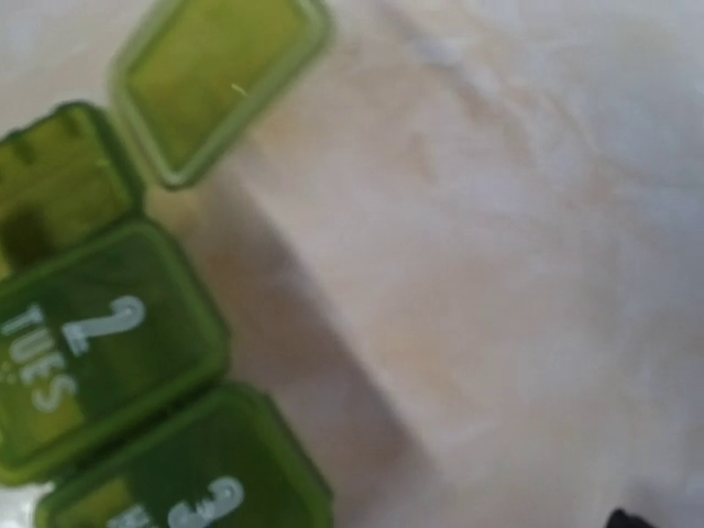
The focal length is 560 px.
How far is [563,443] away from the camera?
0.347 feet

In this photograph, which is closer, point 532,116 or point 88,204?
point 88,204

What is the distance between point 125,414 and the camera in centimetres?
7.2

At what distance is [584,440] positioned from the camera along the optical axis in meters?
0.11

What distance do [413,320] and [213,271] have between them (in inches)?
1.59

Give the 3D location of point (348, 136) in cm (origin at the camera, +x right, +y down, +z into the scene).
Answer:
(0.0, -2.7, 11.7)

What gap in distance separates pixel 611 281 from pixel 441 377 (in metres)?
0.04

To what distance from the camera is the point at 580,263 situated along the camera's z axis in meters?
0.11

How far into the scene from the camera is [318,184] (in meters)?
0.12

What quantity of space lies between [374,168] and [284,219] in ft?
0.07

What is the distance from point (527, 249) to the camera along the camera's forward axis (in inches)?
4.50

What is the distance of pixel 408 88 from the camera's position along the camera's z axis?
0.12 m

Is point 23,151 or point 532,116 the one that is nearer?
point 23,151

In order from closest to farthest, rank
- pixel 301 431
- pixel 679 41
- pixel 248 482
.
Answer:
pixel 248 482 → pixel 301 431 → pixel 679 41

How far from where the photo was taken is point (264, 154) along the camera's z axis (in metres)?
0.12

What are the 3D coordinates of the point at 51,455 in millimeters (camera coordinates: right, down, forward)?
(-40, 26, 68)

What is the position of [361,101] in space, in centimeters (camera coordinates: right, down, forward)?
(0.3, -3.5, 11.9)

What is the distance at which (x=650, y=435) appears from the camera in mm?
107

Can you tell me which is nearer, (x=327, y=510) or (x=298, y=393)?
(x=327, y=510)

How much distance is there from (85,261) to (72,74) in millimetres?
63

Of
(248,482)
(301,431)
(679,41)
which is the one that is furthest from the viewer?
(679,41)
